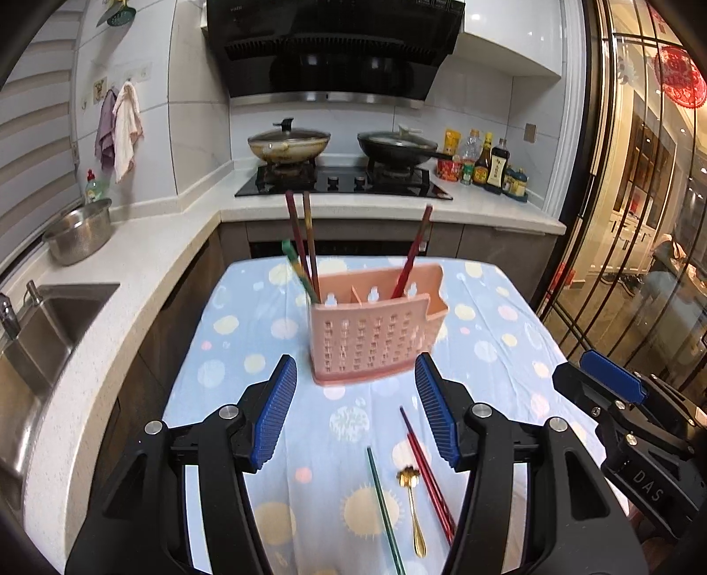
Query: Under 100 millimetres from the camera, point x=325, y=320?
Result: no
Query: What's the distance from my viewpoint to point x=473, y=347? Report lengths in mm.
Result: approximately 433 millimetres
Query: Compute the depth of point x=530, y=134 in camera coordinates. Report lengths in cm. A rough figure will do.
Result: approximately 98 centimetres
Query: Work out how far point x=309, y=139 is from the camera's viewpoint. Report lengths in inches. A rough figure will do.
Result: approximately 33 inches
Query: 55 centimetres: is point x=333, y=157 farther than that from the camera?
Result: yes
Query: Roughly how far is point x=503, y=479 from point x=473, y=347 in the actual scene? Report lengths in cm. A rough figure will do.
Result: approximately 43 centimetres
